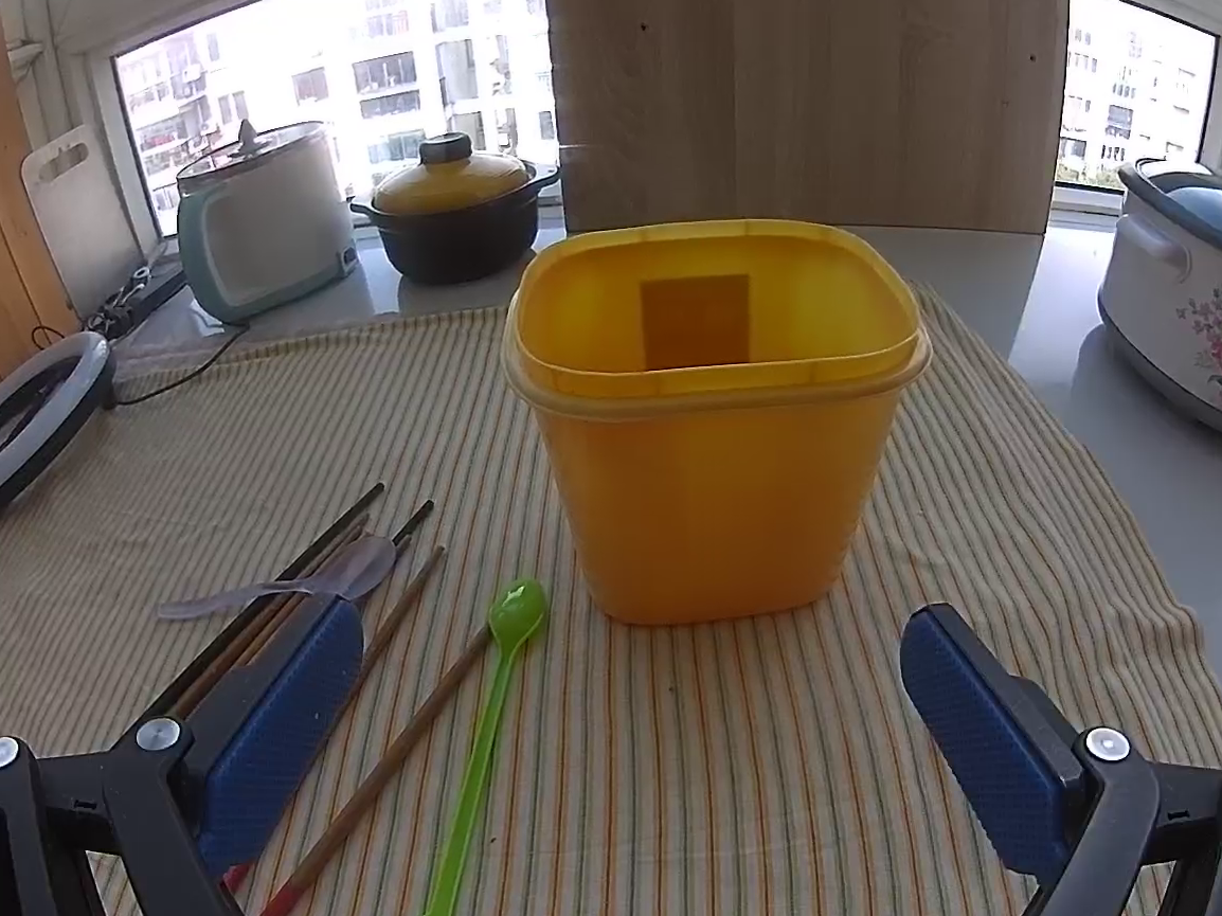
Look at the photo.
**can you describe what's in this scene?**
a yellow plastic container stands on a cloth-covered counter, with chopsticks, a clear spoon and a long green spoon lying to its left. cooking pots and a wooden board sit near the windows at the back, with buildings visible outside. the two jaws of a gripper reach in from the bottom corners.

**Is the width of the empty yellow bin at (713, 415) above 15cm? Answer yes or no.**
No

**Give the true size of the empty yellow bin at (713, 415) along its longest axis. Roughly is fine.**
17cm

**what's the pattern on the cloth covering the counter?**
thin multicolored stripes

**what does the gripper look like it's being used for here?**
it looks like it's set up to pick up the utensils, maybe to put them in the container.

